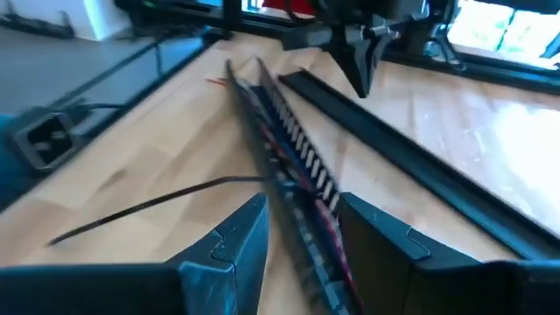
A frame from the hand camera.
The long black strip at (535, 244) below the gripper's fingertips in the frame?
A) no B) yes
B)
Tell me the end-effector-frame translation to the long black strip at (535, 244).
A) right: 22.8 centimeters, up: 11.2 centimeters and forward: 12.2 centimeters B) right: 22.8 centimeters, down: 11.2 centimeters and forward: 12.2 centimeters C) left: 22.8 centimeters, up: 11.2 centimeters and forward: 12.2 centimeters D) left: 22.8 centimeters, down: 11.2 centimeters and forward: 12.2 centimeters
B)
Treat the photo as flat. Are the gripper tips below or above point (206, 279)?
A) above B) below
A)
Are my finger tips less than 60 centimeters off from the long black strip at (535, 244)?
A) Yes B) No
A)
